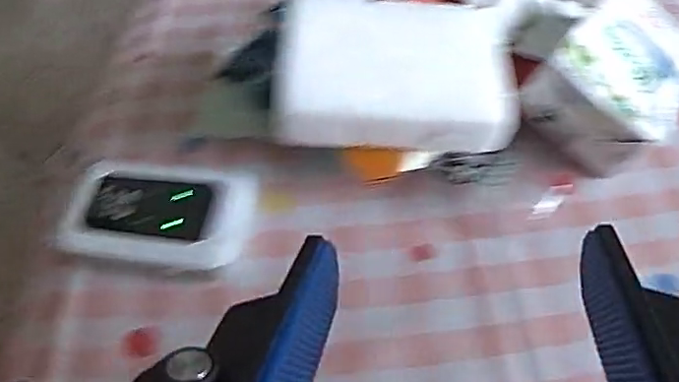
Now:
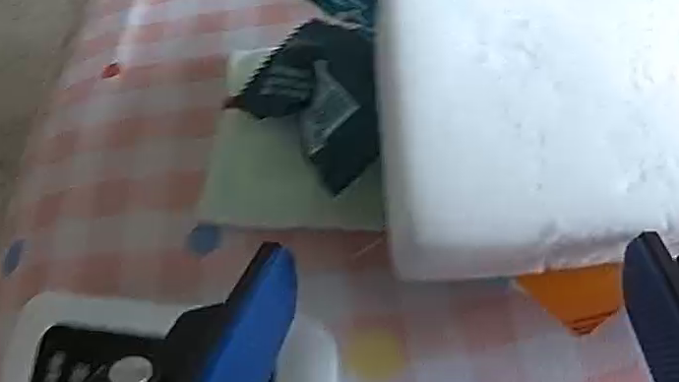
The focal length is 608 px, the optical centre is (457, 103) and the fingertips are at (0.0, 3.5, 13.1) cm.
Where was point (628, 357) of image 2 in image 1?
[415, 216]
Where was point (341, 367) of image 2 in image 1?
[258, 204]
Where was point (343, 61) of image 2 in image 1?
[265, 46]
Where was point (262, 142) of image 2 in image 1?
[231, 95]
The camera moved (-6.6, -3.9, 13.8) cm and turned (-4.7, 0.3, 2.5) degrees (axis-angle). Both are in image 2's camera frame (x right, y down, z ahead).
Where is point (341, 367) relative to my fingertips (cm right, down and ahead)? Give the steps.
Match in image 1: (258, 204)
Lens distortion: significant, but it mostly cancels in the depth
With the camera's turn undone = (258, 204) rotated by (4.7, -0.3, -2.5) degrees = (260, 162)
Parallax in y = 162 - 367 = -205 px
Pixels from centre = 162 - 103 = 59 px
Depth = (focal length × move down - pixels from centre × move ahead) / parallax = (608 × (-3.9) - 59 × 13.8) / (-205) = (-2371.2 - 814.2) / (-205) = -3185.4 / (-205) = 15.5 cm
Right of the camera ≈ -3.2 cm
Down from the camera ≈ 7.3 cm
Offset = (right, down, depth) - fingertips = (-3.2, 7.3, 15.5) - (0.0, 3.5, 13.1) = (-3.2, 3.8, 2.4) cm
Would closing now pinch that exact spot? no
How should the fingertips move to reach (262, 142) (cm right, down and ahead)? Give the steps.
Match in image 1: (231, 95)
Lens distortion: small
With the camera's turn undone = (231, 95) rotated by (4.7, -0.3, -2.5) degrees = (225, 55)
Parallax in y = 55 - 142 = -87 px
Pixels from centre = 55 - 103 = -48 px
Depth = (focal length × move down - pixels from centre × move ahead) / parallax = (608 × (-3.9) - (-48) × 13.8) / (-87) = (-2371.2 - (-662.4)) / (-87) = -1708.8 / (-87) = 19.6 cm
Right of the camera ≈ -6.6 cm
Down from the camera ≈ 1.3 cm
Offset = (right, down, depth) - fingertips = (-6.6, 1.3, 19.6) - (0.0, 3.5, 13.1) = (-6.6, -2.2, 6.5) cm
Would closing now pinch that exact spot? no
